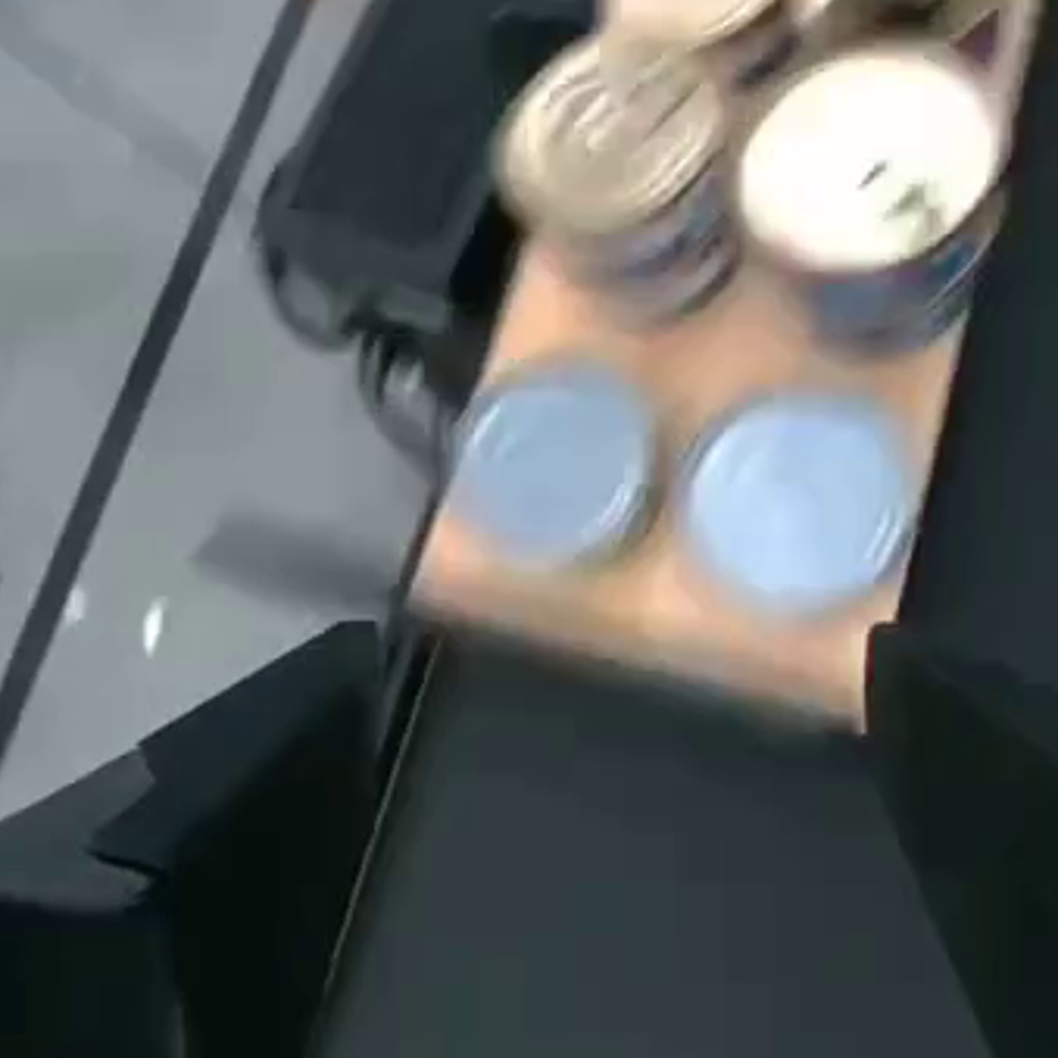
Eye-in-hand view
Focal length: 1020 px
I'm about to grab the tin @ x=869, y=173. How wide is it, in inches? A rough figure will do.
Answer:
3
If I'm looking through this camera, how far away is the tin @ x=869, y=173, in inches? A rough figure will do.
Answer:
13
